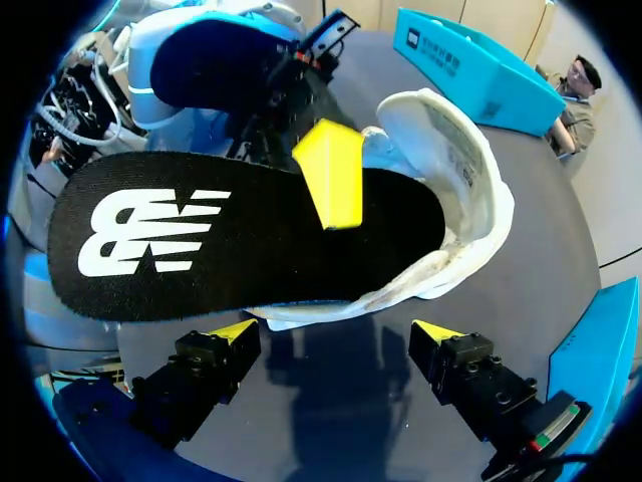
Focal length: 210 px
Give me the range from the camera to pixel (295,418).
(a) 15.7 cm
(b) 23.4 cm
(a)
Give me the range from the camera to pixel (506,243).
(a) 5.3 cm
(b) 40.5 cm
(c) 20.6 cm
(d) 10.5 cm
(c)
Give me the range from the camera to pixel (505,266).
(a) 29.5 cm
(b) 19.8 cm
(b)
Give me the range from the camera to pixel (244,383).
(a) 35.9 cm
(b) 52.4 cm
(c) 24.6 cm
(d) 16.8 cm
(d)
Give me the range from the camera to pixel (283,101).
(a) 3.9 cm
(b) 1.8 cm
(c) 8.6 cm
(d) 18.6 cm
(c)
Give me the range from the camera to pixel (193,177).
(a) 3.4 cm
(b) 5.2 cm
(b)
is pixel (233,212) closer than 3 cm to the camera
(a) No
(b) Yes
(a)
